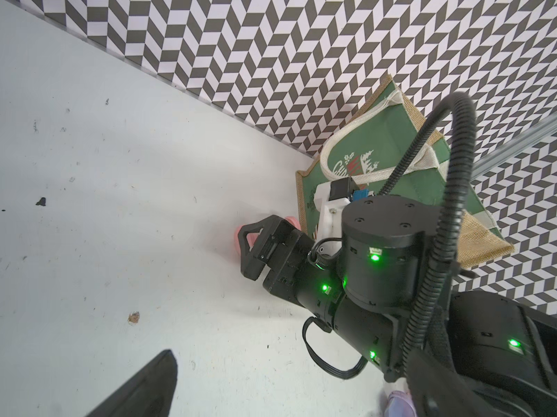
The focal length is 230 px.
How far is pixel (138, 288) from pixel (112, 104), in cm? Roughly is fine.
It comes to 26 centimetres.
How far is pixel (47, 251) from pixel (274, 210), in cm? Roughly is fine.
It comes to 31 centimetres.
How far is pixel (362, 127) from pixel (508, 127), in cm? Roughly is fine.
It comes to 55 centimetres.
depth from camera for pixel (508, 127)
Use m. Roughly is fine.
Around 0.64 metres.
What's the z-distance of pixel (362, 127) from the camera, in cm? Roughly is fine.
Its depth is about 38 centimetres.
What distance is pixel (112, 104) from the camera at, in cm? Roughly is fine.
Maybe 34 centimetres.
